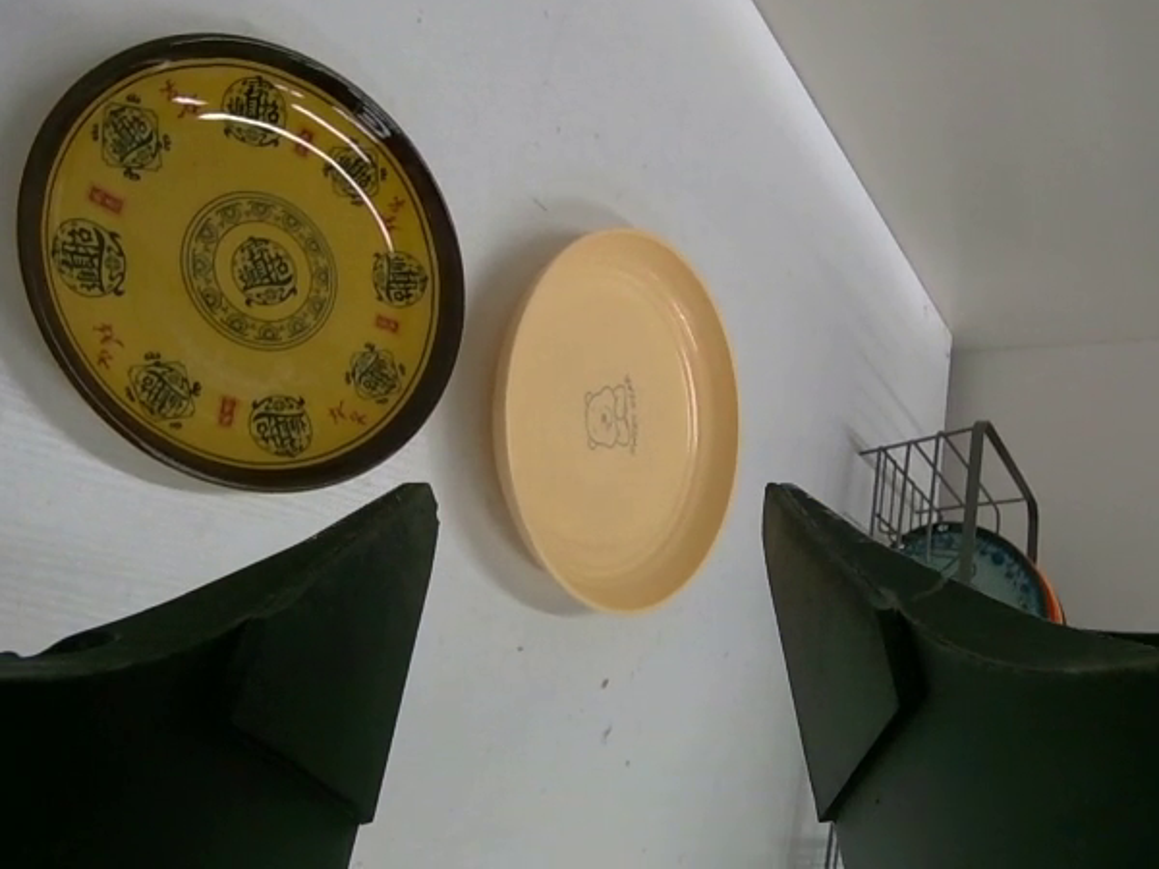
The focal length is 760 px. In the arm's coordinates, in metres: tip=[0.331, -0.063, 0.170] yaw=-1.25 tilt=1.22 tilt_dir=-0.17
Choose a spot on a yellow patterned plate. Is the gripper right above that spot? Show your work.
Yellow patterned plate: at (242, 269)
Where the gripper would land: (247, 494)
Offset right in the picture ≈ 0.001 m
Offset up in the picture ≈ 0.075 m
Picture right, in the arm's axes = (cos(yaw), sin(yaw)) = (cos(-1.25), sin(-1.25)) = (0.315, -0.949)
Picture up, in the arm's axes = (-sin(yaw), cos(yaw)) = (0.949, 0.315)
Move = offset right × picture right + offset up × picture up = 0.001 × (0.315, -0.949) + 0.075 × (0.949, 0.315) = (0.071, 0.023) m
Goal = tip + move = (0.331, -0.063) + (0.071, 0.023) = (0.402, -0.040) m
Length of the move = √(0.071² + 0.023²) = 0.075 m
Lined up (within 0.02 m)? 0.075 ≥ 0.02, so no
